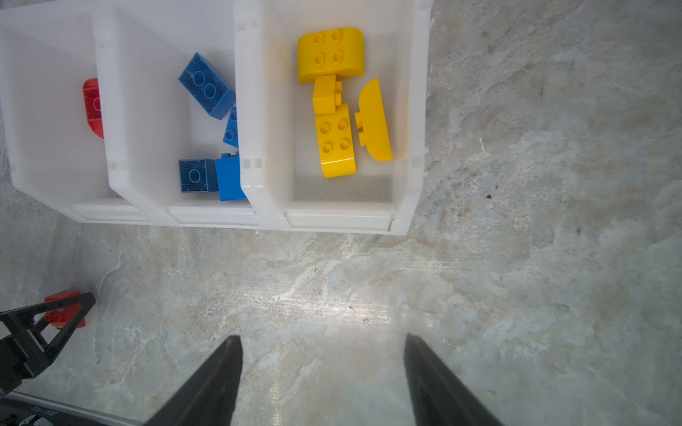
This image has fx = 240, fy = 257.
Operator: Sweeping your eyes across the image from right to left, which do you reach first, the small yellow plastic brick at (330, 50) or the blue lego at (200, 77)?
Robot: The small yellow plastic brick.
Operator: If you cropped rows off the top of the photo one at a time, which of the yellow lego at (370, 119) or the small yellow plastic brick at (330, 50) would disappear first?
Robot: The small yellow plastic brick.
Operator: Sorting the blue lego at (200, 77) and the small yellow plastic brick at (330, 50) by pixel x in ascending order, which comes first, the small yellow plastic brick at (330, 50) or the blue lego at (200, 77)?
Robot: The blue lego.
